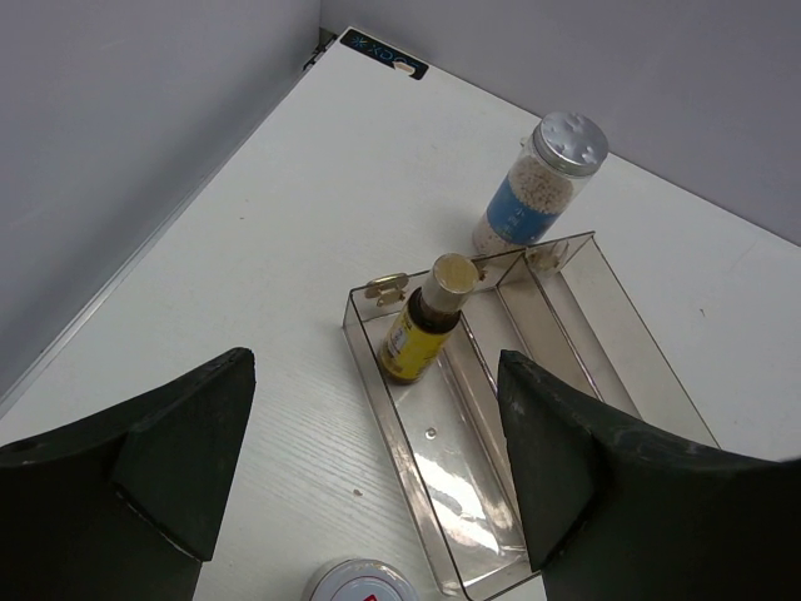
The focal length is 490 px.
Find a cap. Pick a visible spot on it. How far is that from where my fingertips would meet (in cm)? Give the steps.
Where the fingertips would meet: pixel (373, 360), depth ~ 14.9 cm
Cap: pixel (452, 281), depth ~ 28.7 cm
Ahead = object depth - fingertip depth = 28.7 - 14.9 = 13.8 cm
Right of the fingertips ~ 4.1 cm
Down from the fingertips ~ -3.1 cm
Distance = sqrt(ahead**2 + right**2 + down**2) = sqrt(13.8**2 + 4.1**2 + (-3.1)**2) = 14.7 cm
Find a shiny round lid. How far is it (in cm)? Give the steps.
Location: (568, 140)
Opposite edges: (540, 122), (601, 163)
Size in the image = sqrt((601 - 540)**2 + (163 - 122)**2) = 73 px
Actual size ~ 5.5 cm
Depth = focal length * actual size / size in the image = 490 * 5.5 / 73 = 36.9 cm
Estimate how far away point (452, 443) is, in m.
0.40
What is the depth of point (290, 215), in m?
0.47
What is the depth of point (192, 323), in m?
0.40
